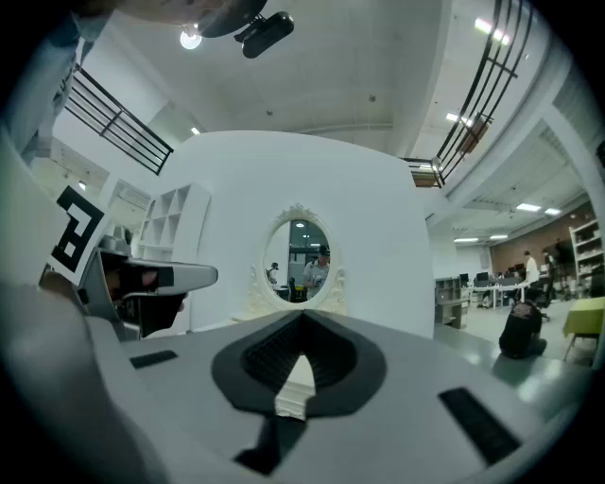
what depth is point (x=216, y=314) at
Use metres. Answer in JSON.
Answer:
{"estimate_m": 0.932}
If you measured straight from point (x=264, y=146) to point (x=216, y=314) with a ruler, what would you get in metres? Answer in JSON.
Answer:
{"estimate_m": 1.622}
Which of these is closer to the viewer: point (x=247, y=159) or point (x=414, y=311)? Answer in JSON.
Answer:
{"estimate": "point (x=414, y=311)"}
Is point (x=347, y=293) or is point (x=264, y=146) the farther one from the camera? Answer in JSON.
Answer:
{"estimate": "point (x=264, y=146)"}
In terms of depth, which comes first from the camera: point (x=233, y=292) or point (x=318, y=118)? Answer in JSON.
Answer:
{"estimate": "point (x=233, y=292)"}
